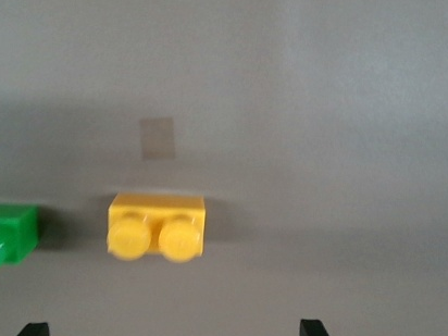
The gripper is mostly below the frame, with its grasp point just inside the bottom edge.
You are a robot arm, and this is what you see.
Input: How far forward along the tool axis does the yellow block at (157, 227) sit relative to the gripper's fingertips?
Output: Around 4.5 inches
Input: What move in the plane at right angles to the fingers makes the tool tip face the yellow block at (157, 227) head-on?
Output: Left by 0.8 inches / up by 0.6 inches
